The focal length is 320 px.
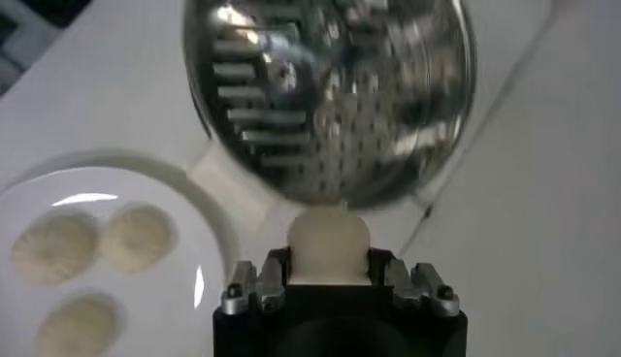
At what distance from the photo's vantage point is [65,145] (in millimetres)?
417

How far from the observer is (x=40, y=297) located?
41.7 cm

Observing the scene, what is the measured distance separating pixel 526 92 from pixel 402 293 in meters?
0.692

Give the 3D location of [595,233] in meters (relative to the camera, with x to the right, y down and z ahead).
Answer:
(0.596, 0.113, 0.667)

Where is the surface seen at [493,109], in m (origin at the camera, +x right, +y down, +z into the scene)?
(0.360, -0.142, 0.634)

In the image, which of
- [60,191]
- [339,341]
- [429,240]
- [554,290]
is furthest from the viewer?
[554,290]

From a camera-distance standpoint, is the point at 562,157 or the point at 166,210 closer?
the point at 166,210

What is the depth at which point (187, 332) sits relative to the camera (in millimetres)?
473

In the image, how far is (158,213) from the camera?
44.1 cm

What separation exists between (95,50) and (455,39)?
1.485ft

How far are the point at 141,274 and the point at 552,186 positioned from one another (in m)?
0.759

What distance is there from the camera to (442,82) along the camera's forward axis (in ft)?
1.202

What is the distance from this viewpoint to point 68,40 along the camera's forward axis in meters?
0.411

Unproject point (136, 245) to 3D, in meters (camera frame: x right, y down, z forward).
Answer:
(-0.251, 0.093, 0.446)

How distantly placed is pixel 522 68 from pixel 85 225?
826 mm

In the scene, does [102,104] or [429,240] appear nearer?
[102,104]

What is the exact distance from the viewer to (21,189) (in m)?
0.390

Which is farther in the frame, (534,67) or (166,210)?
(534,67)

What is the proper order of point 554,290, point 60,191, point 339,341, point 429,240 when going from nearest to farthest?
point 339,341 < point 60,191 < point 429,240 < point 554,290

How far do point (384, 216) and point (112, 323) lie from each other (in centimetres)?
45.3

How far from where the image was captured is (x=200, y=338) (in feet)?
1.594

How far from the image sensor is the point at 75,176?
403 millimetres

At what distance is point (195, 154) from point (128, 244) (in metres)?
0.156
